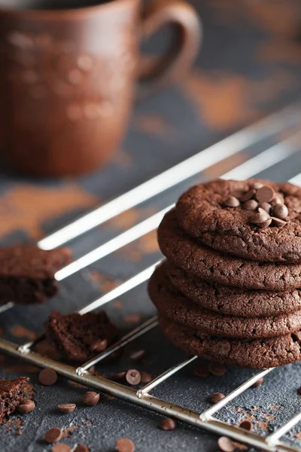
the broken cookie piece at 80,334 camera range: 49 centimetres
greater camera distance (the spot at pixel 65,209, the spot at pixel 141,344): The spot at pixel 65,209
est. distance the spot at pixel 92,300 to the broken cookie piece at 80,334: 4 centimetres
est. distance the spot at pixel 141,344 to the spot at pixel 65,209: 13 centimetres
the spot at pixel 117,261 distance from lens: 56 centimetres
the spot at pixel 92,300 z distance from camera: 53 centimetres
